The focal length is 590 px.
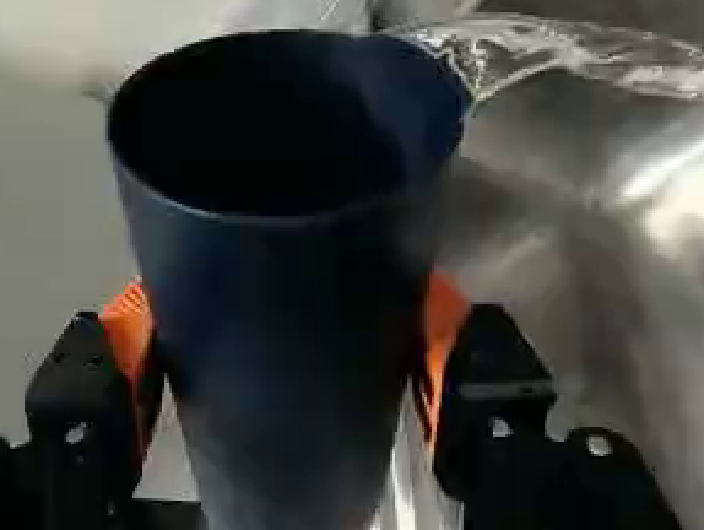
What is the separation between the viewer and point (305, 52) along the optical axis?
0.143 metres

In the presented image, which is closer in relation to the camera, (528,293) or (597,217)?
(528,293)

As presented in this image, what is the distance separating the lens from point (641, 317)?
43.9 cm

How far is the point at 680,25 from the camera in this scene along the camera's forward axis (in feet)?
1.247

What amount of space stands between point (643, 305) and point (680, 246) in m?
0.049

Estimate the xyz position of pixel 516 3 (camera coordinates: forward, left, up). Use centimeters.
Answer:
(36.8, -10.4, 16.7)

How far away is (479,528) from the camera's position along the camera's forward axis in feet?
0.380

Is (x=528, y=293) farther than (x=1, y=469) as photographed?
Yes

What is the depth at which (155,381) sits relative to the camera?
164mm

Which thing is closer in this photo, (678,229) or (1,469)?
(1,469)

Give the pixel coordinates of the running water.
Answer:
[604, 55]

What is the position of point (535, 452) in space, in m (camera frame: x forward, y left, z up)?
(0.134, -0.037, -0.038)

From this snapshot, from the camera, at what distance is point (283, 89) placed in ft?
0.481

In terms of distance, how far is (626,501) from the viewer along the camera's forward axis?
123 millimetres

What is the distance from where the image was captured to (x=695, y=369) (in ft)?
1.362

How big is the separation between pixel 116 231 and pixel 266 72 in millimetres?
380

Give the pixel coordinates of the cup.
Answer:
(300, 354)

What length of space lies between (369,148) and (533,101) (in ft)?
1.051

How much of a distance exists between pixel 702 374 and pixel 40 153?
0.517 m
